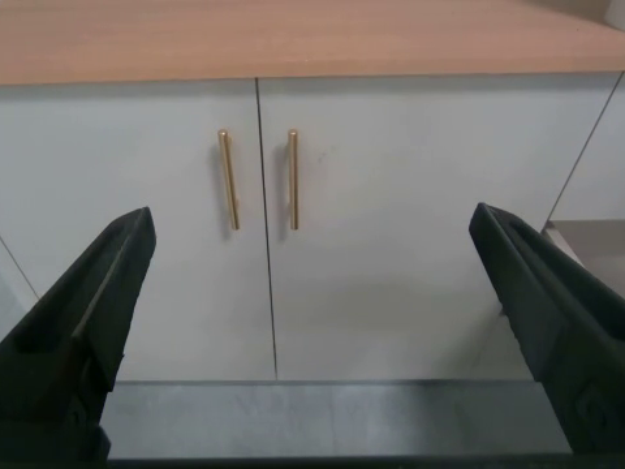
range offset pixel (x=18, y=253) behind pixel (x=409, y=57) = 6.3 inches.
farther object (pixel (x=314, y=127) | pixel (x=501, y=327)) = Pixel (x=501, y=327).
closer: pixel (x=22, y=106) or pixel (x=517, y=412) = Pixel (x=22, y=106).
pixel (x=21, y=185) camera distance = 21.4 inches.
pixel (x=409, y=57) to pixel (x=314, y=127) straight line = 5.1 inches.
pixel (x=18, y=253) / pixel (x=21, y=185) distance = 5.5 inches.
